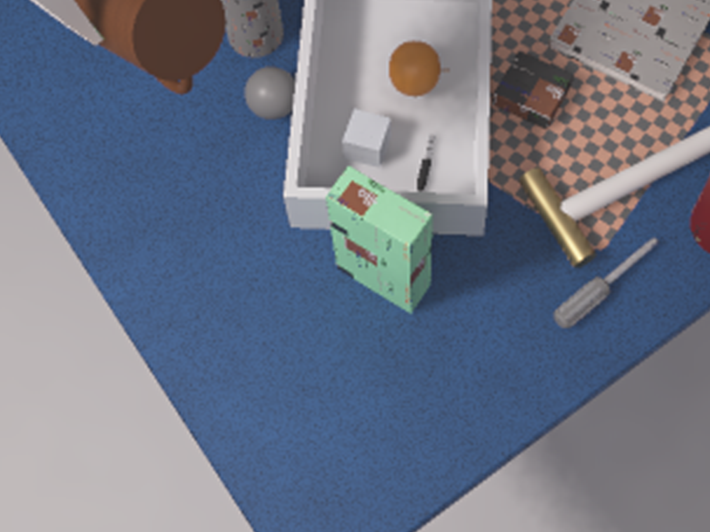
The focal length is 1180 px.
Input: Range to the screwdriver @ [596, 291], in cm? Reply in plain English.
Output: Depth: 117 centimeters.
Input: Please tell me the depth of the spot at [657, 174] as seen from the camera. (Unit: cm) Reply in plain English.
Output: Approximately 121 centimeters.
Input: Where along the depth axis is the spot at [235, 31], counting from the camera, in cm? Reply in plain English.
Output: About 127 centimeters from the camera.
